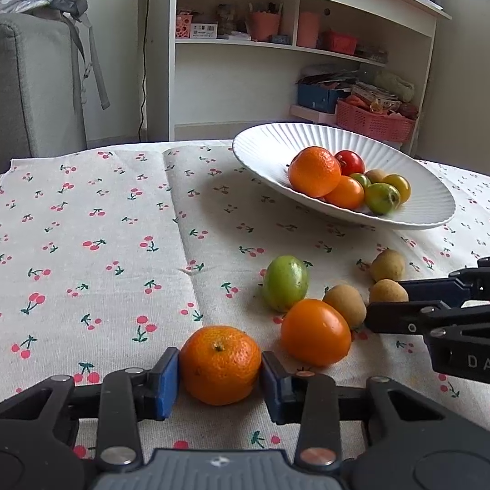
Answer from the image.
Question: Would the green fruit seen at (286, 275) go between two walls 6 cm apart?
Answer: yes

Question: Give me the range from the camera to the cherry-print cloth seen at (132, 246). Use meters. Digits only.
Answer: 0.237

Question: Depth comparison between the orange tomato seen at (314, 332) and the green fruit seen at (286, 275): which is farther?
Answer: green fruit

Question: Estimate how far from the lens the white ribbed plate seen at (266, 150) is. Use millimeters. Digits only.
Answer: 309

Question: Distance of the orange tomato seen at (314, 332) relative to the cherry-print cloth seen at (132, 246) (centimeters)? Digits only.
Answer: 14.3

